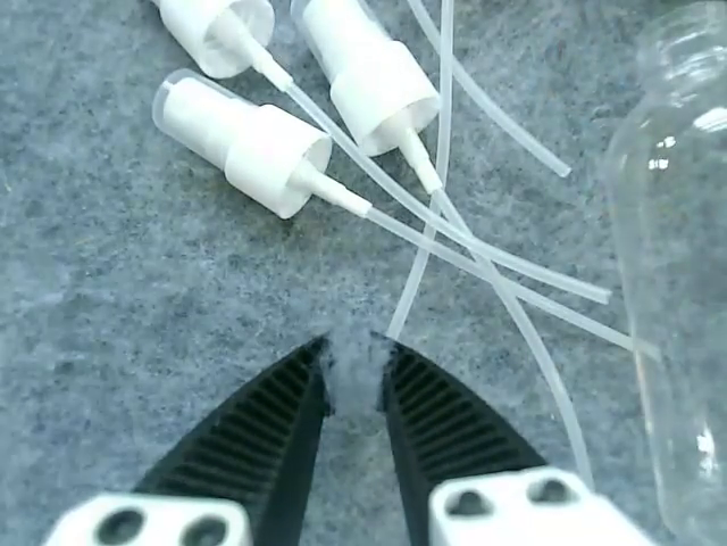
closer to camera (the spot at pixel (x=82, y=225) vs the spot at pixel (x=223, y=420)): The spot at pixel (x=223, y=420).
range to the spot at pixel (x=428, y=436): 93mm.
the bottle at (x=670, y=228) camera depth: 132mm.
